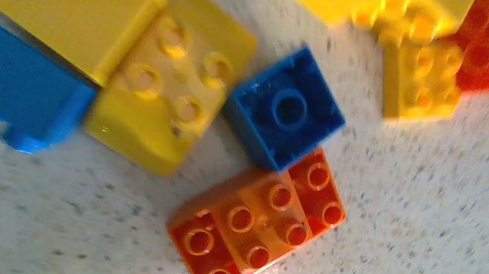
Reading this image like a line of English text, which would you reach first, the blue brick at (284, 111) or the yellow brick at (421, 89)? -> The blue brick
Tap the blue brick at (284, 111) on its left side, camera view. Does the blue brick at (284, 111) end up closer or farther, relative to the yellow brick at (421, 89)? -> Closer
